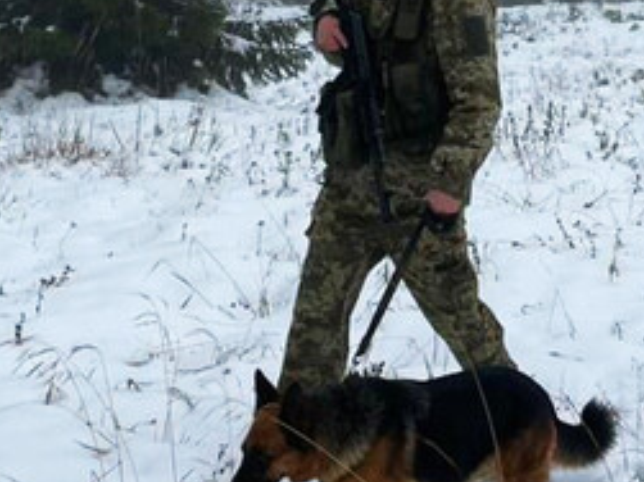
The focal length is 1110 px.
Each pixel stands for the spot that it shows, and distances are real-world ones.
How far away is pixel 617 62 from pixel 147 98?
7641 mm

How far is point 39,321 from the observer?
6042mm

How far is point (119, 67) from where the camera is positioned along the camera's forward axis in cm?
1447

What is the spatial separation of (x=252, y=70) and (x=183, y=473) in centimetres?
1059

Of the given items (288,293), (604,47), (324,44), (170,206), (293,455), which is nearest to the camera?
(293,455)

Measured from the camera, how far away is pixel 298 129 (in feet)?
39.6

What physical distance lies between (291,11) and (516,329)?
25.0 m

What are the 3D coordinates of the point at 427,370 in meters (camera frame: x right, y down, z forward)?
(0.49, 0.58, 5.05)

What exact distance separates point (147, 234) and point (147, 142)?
348 centimetres

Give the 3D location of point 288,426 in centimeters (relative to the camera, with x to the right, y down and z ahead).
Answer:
(-8, 54, 334)

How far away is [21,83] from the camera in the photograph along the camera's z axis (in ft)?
46.4

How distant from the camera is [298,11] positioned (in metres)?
29.7

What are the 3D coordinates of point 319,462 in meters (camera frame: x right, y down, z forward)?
(0.01, 0.65, 3.36)

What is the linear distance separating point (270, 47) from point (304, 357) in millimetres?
10375

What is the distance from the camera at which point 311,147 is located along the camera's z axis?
1077 centimetres

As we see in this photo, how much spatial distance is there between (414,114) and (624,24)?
20.0m

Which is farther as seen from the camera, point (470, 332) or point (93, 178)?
point (93, 178)

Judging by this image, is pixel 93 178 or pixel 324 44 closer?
pixel 324 44

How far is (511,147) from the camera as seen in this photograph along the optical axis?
10.4 metres

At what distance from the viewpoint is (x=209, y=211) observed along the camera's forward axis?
8.28 m

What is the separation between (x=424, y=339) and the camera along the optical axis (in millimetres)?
5600

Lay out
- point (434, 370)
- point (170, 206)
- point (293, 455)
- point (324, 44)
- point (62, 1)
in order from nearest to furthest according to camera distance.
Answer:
point (293, 455)
point (324, 44)
point (434, 370)
point (170, 206)
point (62, 1)
